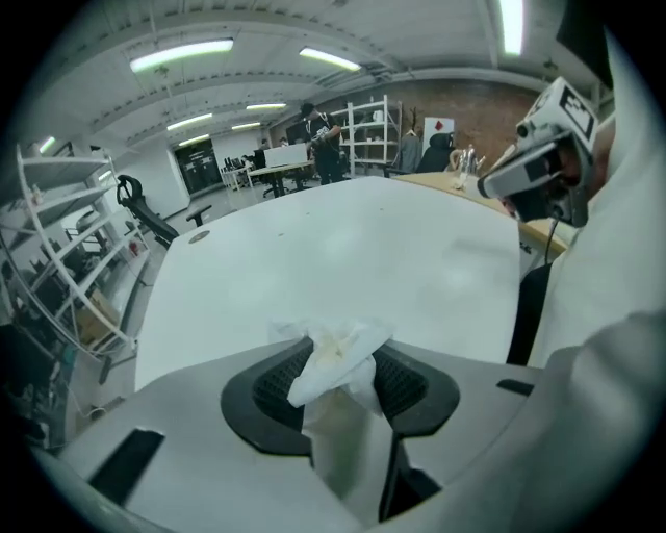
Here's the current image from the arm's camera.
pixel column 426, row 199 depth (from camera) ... 38.4 centimeters
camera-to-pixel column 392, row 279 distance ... 16.8 centimeters
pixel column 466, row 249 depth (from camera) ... 20.1 centimeters
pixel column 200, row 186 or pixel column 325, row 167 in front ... pixel column 325, row 167
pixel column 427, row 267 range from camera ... 17.8 centimeters
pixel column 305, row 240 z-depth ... 23.7 centimeters
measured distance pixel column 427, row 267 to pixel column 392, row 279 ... 5.2 centimeters
